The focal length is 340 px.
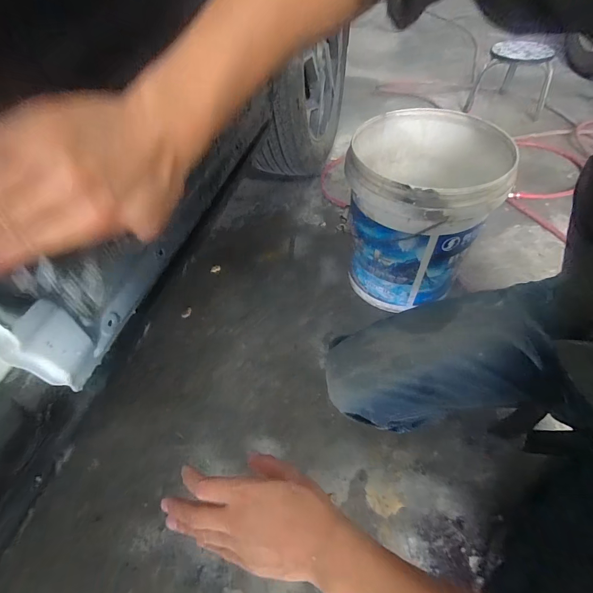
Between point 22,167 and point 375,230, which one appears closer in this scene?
point 22,167

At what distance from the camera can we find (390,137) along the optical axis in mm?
777

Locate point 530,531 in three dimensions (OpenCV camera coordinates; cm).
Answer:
(37.8, 38.1, 55.7)

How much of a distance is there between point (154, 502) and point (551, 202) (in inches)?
51.76

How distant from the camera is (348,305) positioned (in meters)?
0.87

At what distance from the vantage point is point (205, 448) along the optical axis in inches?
26.17

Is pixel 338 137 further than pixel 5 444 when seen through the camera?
Yes

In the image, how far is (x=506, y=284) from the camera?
0.87 metres

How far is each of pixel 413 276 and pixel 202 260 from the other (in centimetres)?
57.7

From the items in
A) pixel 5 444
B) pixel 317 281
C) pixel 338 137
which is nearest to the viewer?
pixel 5 444

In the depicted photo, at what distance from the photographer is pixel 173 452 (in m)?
0.66

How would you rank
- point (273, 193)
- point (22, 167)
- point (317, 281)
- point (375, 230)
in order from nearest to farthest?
point (22, 167) < point (375, 230) < point (317, 281) < point (273, 193)

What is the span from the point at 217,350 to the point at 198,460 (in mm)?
242

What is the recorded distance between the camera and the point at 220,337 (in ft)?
2.72

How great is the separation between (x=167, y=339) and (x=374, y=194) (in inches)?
22.26

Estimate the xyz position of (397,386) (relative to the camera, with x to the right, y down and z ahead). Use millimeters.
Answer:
(129, 116, 442)

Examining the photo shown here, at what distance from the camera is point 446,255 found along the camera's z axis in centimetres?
69.0

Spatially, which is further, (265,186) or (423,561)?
(265,186)

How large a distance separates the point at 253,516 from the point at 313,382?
45.7cm

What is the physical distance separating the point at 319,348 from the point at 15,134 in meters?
0.67

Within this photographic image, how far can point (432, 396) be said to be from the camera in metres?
0.44

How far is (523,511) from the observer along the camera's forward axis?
57.7cm

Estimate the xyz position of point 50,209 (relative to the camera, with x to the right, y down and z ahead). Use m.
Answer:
(-0.154, -0.055, 0.215)
